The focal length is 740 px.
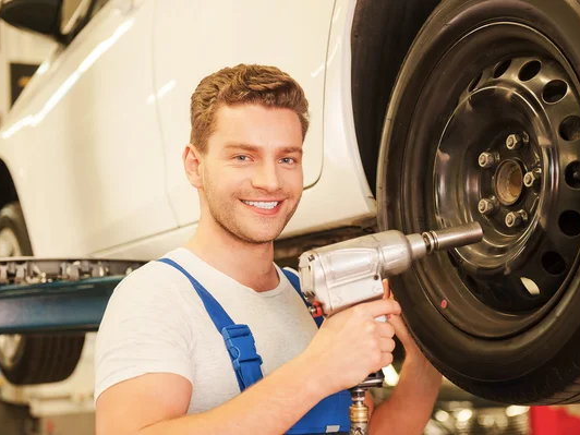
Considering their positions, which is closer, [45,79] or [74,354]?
[45,79]

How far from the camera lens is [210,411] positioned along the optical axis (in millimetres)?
930

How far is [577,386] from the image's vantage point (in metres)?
0.88

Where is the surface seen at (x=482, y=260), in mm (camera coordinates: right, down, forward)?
(267, 59, 1025)

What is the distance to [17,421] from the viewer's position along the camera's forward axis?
372 cm

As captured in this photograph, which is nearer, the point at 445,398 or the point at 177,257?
the point at 177,257

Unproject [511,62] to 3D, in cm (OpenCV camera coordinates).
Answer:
(30, -21, 100)

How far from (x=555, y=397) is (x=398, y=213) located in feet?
1.12

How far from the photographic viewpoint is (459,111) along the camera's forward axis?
1.06 meters

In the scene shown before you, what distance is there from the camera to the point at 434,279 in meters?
1.08

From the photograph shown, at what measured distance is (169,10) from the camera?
5.16ft

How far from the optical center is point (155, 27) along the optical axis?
1.63m

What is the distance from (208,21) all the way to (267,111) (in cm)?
40

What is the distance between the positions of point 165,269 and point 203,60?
0.53m

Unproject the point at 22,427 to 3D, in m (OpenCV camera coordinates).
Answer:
(-1.36, 1.07, 3.74)

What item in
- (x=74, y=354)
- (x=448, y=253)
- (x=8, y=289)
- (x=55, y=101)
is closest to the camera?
(x=448, y=253)

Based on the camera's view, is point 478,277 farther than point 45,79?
No

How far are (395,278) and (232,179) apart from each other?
0.29m

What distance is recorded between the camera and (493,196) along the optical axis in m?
1.03

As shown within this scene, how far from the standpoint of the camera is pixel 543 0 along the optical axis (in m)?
0.86

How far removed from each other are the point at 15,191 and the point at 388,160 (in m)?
2.03

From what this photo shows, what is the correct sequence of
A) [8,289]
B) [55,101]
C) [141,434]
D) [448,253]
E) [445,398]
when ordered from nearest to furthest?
[141,434], [448,253], [8,289], [55,101], [445,398]

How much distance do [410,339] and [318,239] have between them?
0.30 metres
